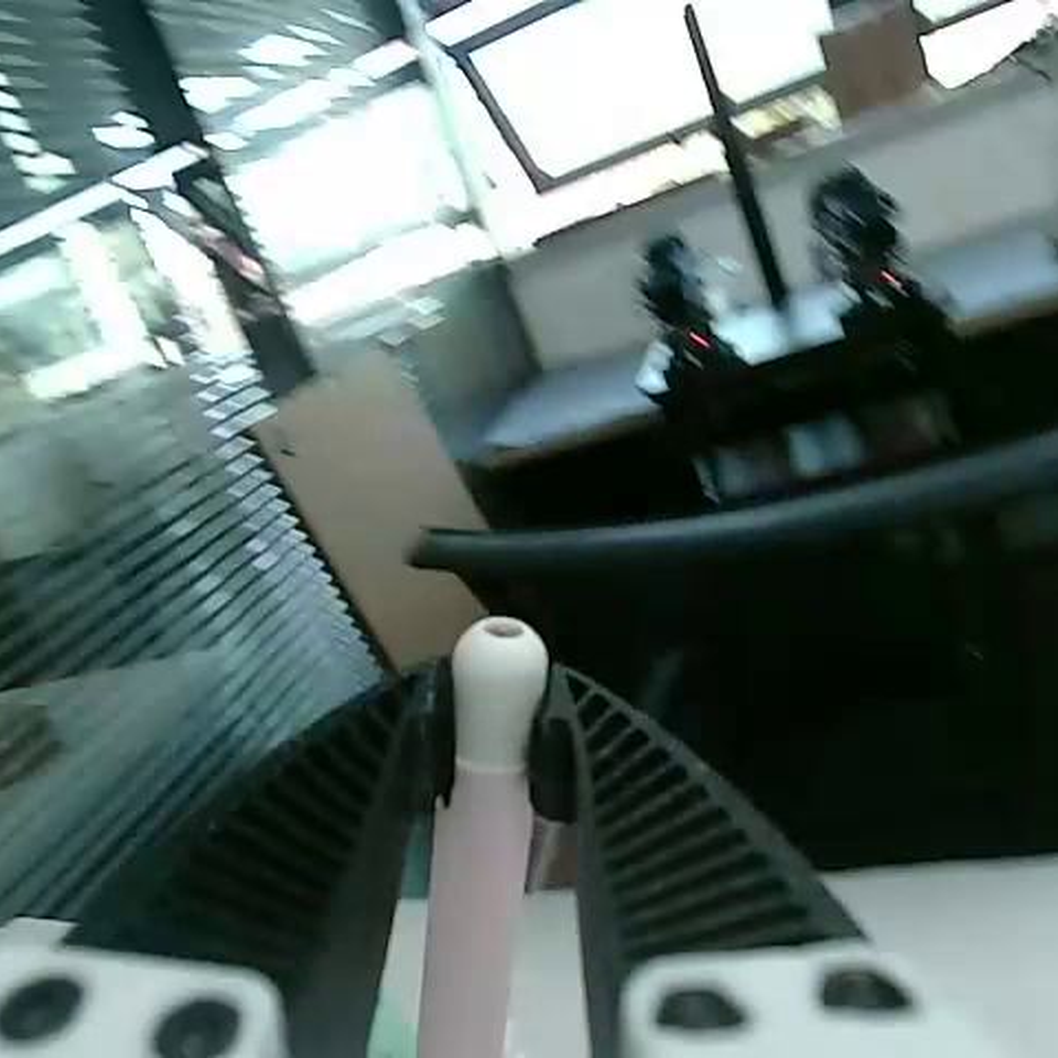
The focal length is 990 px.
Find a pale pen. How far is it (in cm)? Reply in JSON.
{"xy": [492, 851], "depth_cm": 13.6}
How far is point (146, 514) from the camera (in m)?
1.134
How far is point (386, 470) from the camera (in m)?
1.447
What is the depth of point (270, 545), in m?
1.309
